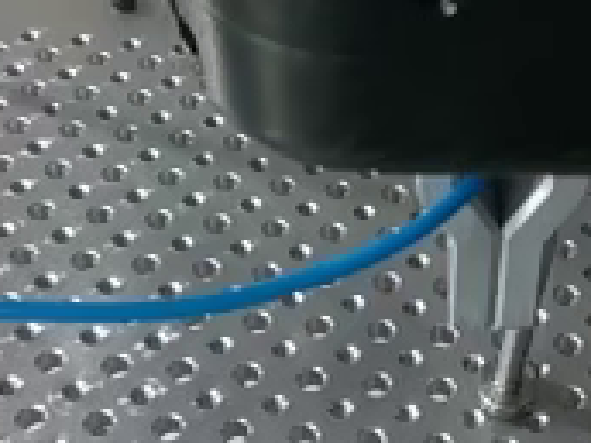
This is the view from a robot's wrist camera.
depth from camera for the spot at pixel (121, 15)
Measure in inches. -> 17.3 inches
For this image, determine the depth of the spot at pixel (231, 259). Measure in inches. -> 13.9 inches
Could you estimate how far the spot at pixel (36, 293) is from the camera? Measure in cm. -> 34.6 centimeters
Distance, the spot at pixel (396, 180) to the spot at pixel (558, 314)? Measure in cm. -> 7.8 centimeters
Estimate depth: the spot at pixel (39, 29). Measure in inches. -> 17.1 inches
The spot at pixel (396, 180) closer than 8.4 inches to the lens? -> no
